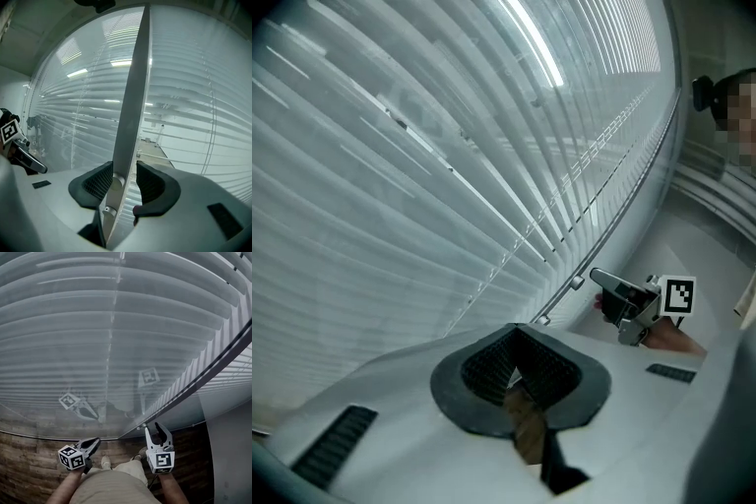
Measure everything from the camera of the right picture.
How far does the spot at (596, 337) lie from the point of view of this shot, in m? The spot at (596, 337) sits about 1.154 meters away.
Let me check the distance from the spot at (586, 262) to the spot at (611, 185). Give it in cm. Estimated: 16.4 centimeters.
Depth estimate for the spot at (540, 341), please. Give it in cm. 7.6 centimeters.
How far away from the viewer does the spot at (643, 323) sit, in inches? Depth: 6.8 inches.
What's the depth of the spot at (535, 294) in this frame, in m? I'd estimate 0.292 meters.
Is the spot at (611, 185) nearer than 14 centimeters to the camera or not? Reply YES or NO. NO
